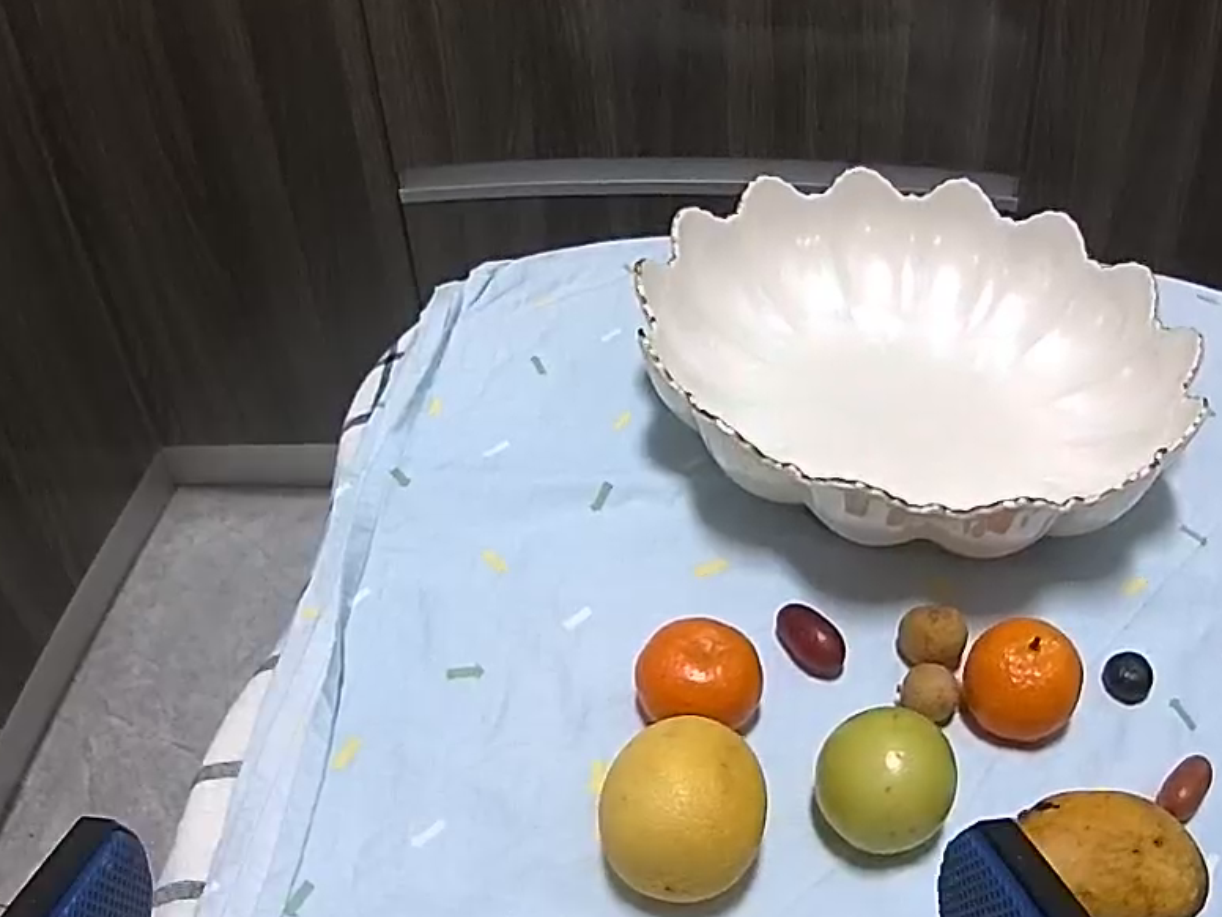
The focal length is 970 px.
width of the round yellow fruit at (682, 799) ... 5.2 cm
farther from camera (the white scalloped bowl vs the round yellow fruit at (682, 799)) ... the white scalloped bowl
